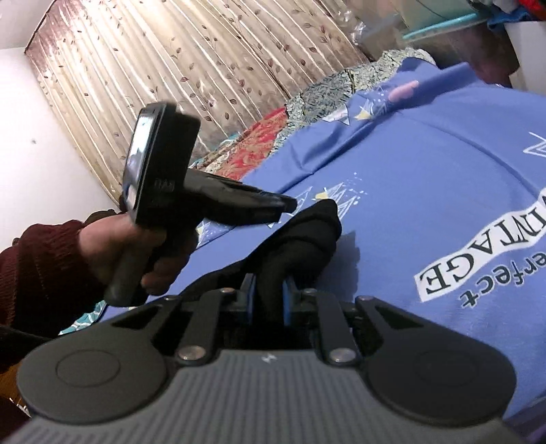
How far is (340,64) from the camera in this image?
1.173 m

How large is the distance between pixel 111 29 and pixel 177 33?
0.568 m

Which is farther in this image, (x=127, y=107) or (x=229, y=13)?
(x=127, y=107)

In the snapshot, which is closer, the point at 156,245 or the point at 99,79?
the point at 156,245

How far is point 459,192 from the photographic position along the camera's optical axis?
0.195 meters

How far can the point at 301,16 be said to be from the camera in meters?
1.039

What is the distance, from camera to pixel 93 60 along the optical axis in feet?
3.993

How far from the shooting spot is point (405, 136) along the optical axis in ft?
1.214

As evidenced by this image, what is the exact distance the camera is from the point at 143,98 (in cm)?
134.9

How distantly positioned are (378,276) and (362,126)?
1.432 ft

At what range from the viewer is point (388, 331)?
0.062 meters

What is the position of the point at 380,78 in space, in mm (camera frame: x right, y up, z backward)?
(310, 391, -565)

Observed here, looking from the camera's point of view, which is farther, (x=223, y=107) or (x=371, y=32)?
(x=223, y=107)

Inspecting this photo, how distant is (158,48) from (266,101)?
0.781 meters

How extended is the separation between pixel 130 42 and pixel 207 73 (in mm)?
642

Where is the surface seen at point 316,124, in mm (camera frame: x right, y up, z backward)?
(130, 253, -623)

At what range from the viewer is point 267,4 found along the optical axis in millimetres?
1016

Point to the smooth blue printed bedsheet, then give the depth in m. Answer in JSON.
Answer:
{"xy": [443, 170], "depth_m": 0.235}
